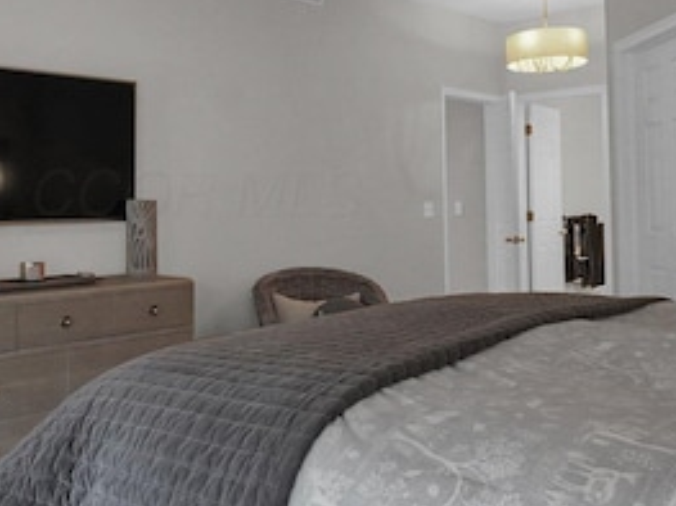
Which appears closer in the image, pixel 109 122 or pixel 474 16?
pixel 109 122

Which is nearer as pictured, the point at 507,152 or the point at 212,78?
the point at 212,78

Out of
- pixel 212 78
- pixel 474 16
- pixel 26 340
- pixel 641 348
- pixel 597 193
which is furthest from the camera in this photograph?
pixel 597 193

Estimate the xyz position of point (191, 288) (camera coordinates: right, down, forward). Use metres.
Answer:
(-0.67, 0.16, 3.55)

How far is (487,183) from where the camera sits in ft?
22.1

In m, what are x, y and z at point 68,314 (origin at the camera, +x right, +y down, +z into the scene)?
(-1.07, 0.25, 3.05)

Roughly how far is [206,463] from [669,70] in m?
3.69

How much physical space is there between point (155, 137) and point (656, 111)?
2552mm

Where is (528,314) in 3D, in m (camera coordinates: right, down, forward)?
(0.45, 0.14, 2.08)

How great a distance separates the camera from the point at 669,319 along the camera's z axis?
7.51 feet

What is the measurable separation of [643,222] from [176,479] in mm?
3736

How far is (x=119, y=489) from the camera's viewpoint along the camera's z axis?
1344 mm

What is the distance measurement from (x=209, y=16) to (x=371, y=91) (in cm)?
145

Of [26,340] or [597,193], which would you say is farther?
[597,193]

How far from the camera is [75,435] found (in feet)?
4.82

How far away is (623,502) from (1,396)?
241 cm

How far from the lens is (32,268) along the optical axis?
3.22 m

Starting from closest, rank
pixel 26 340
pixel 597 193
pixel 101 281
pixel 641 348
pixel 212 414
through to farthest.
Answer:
1. pixel 212 414
2. pixel 641 348
3. pixel 26 340
4. pixel 101 281
5. pixel 597 193

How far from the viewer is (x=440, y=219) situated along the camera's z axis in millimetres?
5936

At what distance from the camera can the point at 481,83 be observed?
6387 millimetres

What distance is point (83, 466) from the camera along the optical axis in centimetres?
143

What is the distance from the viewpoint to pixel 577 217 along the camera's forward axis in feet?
26.0

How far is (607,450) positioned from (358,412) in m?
0.35
